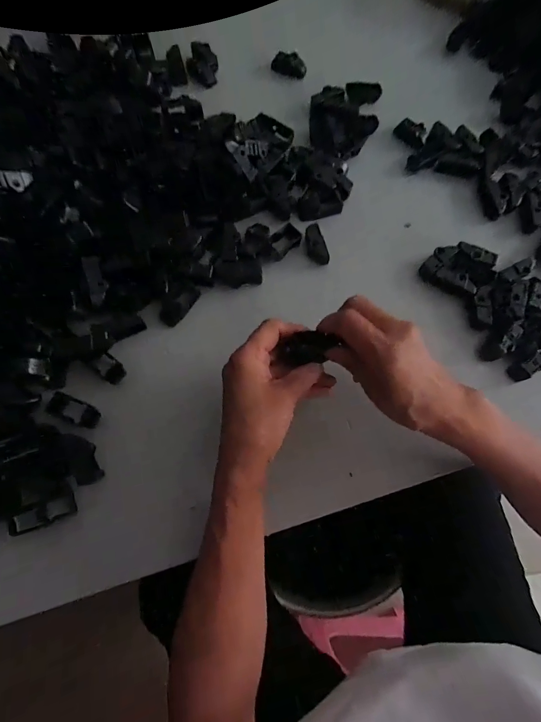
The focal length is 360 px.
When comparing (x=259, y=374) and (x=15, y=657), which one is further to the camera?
(x=15, y=657)

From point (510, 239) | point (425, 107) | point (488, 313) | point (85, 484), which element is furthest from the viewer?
point (425, 107)

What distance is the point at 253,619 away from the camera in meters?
0.29

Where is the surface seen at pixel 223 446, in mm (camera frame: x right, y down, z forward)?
(-36, 65, 278)

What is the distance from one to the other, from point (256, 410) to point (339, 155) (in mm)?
331

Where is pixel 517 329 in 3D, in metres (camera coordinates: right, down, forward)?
(0.245, -0.031, 0.363)

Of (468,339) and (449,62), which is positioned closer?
(468,339)

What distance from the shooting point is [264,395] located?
0.28 metres

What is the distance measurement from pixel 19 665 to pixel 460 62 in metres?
0.90

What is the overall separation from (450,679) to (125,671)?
1.420 feet

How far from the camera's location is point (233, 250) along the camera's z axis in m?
0.39

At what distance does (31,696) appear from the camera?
0.38m

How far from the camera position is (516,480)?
0.29 meters

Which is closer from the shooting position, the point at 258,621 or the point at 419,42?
the point at 258,621

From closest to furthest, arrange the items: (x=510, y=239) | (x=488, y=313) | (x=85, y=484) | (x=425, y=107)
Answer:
(x=85, y=484), (x=488, y=313), (x=510, y=239), (x=425, y=107)

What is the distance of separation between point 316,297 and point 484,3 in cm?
49.3

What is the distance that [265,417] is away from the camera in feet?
0.89

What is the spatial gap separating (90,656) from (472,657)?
1.446 ft

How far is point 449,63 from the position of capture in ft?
1.64

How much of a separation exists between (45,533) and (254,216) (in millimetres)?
366

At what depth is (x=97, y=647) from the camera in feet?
1.50

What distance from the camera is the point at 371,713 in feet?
0.76

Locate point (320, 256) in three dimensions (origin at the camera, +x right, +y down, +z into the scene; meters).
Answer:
(0.054, -0.114, 0.396)
